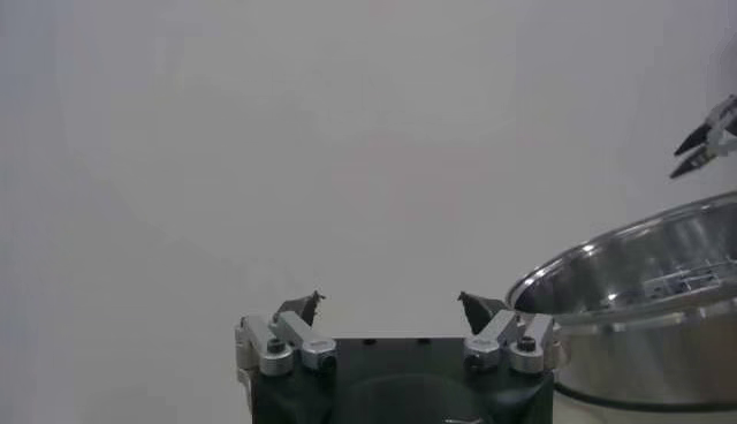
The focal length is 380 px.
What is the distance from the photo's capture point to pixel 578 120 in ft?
2.545

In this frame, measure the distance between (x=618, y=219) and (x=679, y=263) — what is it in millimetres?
345

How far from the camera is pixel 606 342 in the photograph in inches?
10.46

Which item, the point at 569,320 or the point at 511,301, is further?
the point at 511,301

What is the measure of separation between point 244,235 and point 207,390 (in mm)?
260

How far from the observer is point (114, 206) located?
59.9 cm

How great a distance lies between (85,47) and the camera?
0.592 m

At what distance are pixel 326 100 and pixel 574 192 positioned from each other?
0.510 meters

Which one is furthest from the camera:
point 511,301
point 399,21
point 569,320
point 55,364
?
point 399,21

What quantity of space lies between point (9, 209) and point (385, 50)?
66.0 centimetres

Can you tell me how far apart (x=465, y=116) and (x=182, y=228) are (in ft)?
1.789

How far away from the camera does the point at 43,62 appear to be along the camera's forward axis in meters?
0.583

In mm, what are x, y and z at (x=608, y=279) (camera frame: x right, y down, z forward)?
(290, 74, 455)

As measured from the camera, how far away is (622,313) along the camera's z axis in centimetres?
25.3

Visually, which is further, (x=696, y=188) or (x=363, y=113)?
(x=696, y=188)

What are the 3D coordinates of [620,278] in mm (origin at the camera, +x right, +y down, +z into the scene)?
(303, 72, 453)

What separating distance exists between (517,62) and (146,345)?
847mm

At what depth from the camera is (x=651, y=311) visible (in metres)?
0.242

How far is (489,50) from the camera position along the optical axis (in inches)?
29.28

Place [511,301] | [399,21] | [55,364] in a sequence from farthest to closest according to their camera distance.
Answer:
[399,21], [55,364], [511,301]

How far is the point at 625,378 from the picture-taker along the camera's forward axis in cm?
26.1

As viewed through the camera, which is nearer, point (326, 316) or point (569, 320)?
point (569, 320)

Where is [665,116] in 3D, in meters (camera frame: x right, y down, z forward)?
(0.636, -0.217, 0.807)
